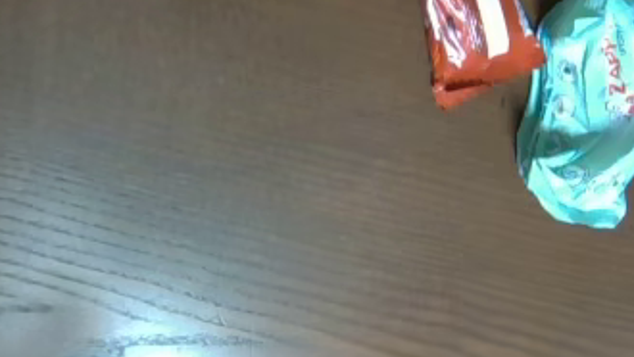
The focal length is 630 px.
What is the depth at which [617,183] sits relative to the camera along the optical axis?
1.021 ft

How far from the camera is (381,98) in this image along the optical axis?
31.3 centimetres

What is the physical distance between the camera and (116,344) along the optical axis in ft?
1.01

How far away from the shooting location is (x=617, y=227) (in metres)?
0.36

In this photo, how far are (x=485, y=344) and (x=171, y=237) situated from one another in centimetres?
18.0

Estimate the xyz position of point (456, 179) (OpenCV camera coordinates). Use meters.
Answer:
(0.069, 0.001, 0.331)

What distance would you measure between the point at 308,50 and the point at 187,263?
0.12 meters

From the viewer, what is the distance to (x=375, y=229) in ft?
1.07

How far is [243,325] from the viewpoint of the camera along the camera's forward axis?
321 millimetres

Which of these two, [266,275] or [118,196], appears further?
[266,275]

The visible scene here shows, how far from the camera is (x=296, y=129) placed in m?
0.31

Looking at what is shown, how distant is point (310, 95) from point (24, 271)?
0.542 ft

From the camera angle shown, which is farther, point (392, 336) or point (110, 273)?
point (392, 336)

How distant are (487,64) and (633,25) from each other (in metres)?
0.06

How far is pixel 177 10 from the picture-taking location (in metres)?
0.28

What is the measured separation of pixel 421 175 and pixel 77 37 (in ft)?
0.59

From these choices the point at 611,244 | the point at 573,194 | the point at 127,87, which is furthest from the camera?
the point at 611,244

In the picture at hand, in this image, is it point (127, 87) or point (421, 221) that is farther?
point (421, 221)

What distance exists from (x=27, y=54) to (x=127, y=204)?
8.4 cm

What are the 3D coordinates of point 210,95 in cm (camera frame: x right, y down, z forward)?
(-5.1, -4.0, 29.4)

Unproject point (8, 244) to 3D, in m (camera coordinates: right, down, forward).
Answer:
(-0.150, 0.032, 0.285)

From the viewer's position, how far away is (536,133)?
31.1 cm

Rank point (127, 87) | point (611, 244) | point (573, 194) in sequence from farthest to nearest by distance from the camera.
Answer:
1. point (611, 244)
2. point (573, 194)
3. point (127, 87)
